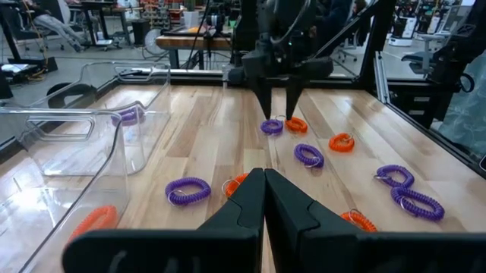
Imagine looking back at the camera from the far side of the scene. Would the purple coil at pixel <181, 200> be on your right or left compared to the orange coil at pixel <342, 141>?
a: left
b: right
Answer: b
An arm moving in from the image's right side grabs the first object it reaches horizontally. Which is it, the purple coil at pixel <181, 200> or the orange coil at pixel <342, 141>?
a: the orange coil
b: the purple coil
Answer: a
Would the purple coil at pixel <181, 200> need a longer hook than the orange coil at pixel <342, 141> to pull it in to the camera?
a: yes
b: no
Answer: b
